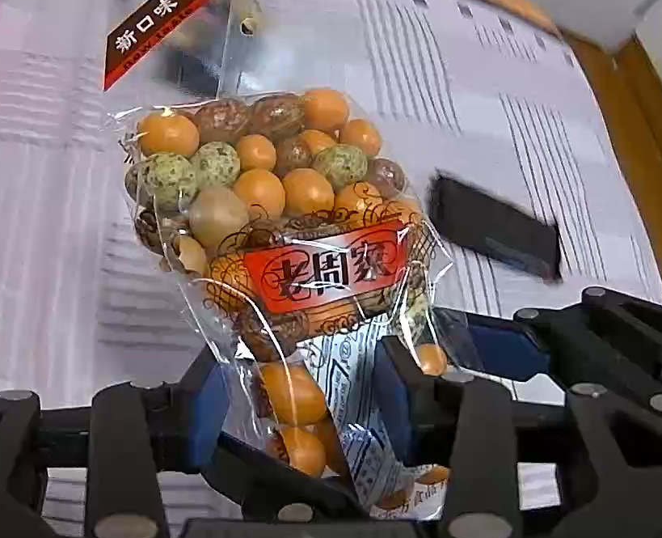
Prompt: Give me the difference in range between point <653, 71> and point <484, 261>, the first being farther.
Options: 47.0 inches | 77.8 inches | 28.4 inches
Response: 47.0 inches

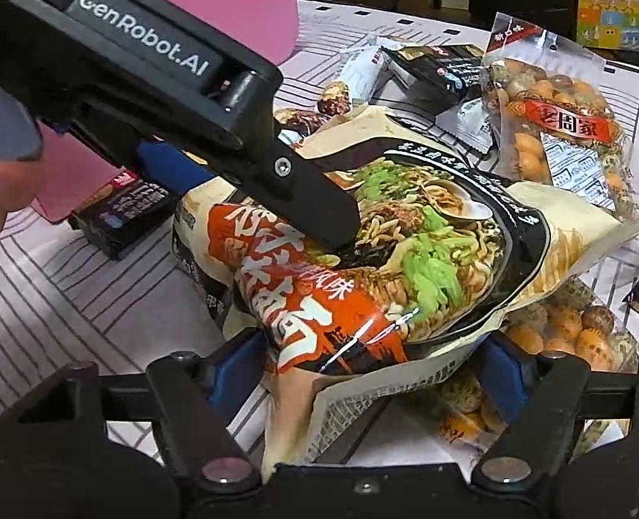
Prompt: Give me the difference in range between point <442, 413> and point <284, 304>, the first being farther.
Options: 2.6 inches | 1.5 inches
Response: 1.5 inches

